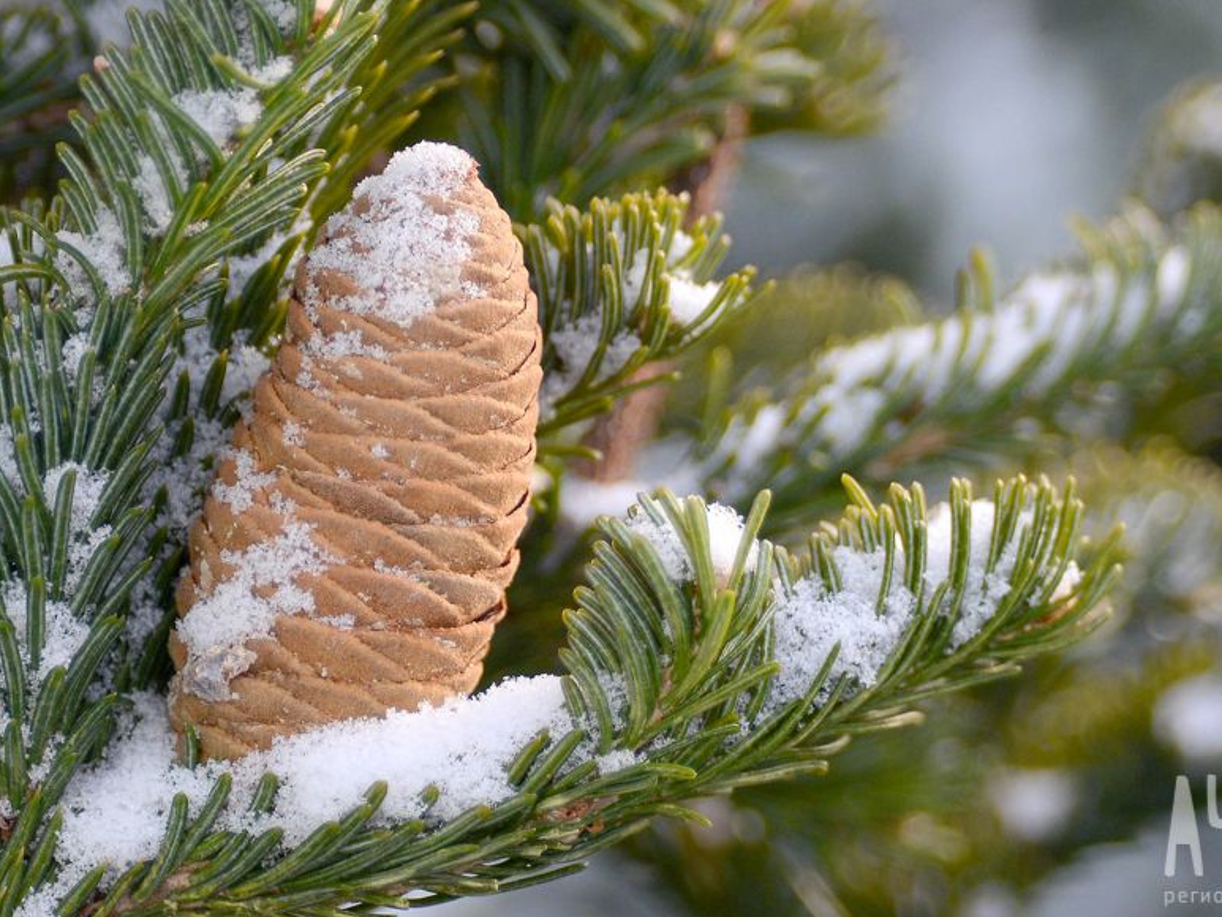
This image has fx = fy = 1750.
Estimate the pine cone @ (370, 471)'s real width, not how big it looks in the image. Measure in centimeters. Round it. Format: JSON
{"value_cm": 3}
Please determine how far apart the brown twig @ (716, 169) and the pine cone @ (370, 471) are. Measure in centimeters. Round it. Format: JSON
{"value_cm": 11}
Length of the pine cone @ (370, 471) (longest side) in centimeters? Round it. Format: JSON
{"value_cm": 6}
